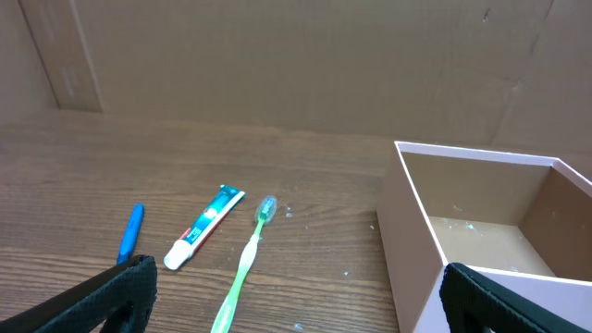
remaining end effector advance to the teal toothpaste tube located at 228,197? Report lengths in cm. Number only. 26.2
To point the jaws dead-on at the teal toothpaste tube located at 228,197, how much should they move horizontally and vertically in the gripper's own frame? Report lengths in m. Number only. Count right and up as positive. -0.089, -0.134
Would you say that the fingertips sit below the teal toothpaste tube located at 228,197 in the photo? yes
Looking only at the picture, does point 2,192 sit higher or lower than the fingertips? higher
